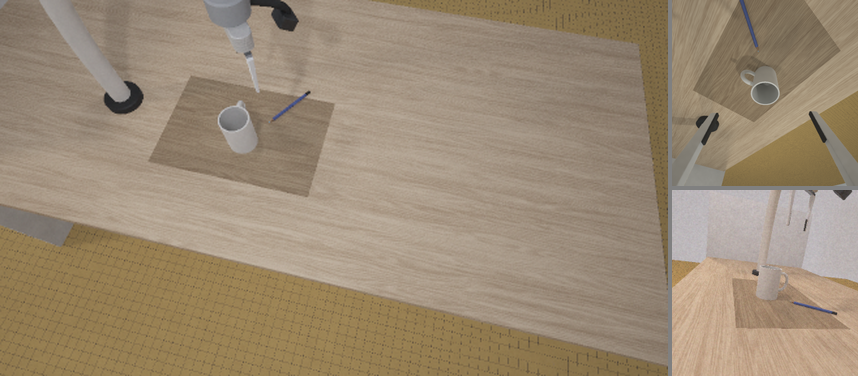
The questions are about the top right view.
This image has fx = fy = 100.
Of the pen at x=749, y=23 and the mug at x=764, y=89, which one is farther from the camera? the mug
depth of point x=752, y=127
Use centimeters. approx. 47 cm
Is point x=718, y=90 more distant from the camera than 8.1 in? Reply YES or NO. YES
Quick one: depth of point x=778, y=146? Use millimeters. approx. 1880 mm
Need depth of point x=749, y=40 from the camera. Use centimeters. approx. 26 cm
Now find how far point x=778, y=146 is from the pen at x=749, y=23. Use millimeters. approx. 2028 mm
